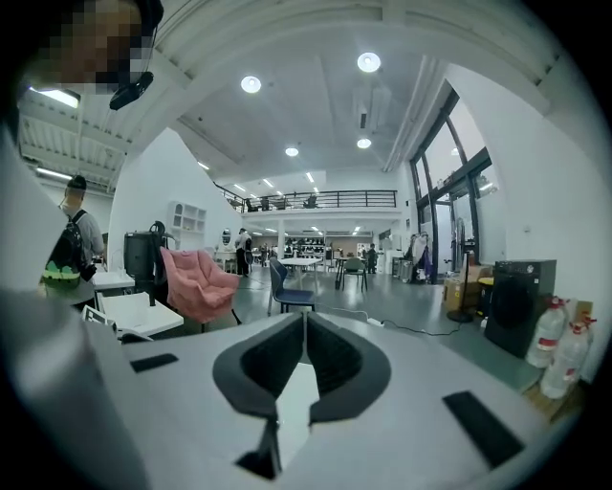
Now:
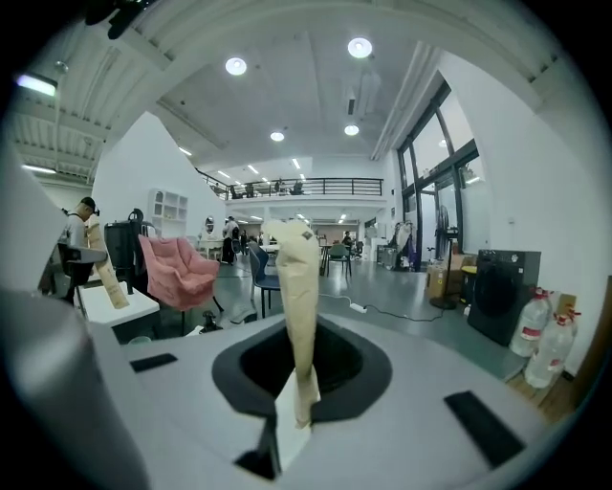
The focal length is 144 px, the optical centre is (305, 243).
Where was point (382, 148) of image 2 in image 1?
[395, 160]
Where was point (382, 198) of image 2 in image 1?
[396, 210]
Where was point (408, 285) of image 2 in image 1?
[425, 298]
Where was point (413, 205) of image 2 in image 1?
[428, 216]
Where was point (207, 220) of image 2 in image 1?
[224, 232]
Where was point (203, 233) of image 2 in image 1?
[219, 245]
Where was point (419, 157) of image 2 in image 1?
[432, 167]
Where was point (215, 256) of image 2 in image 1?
[231, 268]
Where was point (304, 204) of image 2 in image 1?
[318, 217]
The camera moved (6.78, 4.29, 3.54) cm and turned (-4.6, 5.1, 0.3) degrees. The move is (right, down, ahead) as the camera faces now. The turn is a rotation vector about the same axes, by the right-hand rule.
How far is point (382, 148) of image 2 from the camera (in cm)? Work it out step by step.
In image 1: (395, 160)
Lens distortion: too large to triangulate
Depth by eye ~ 461.5 cm
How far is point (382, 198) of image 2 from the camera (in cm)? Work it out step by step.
In image 1: (396, 210)
Lens distortion: too large to triangulate
Depth by eye ~ 532.2 cm
